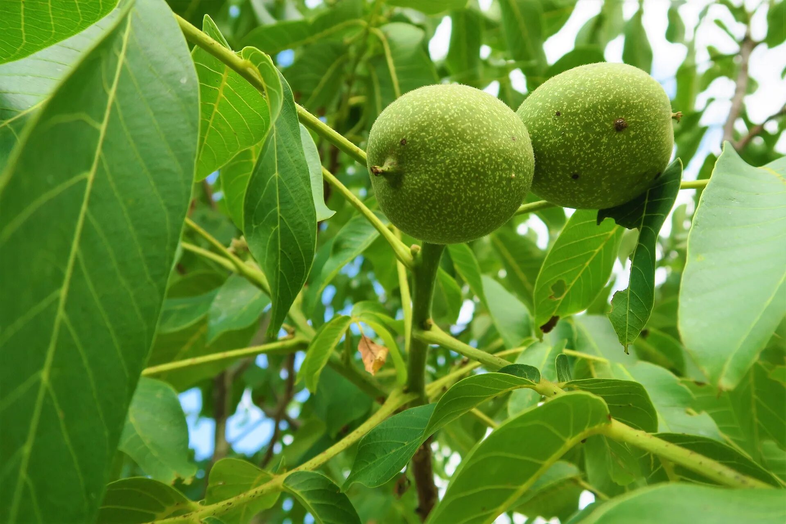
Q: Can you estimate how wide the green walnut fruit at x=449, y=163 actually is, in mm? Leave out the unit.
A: 44
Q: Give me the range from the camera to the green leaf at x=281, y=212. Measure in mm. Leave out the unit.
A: 231
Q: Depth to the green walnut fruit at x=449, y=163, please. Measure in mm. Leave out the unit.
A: 246
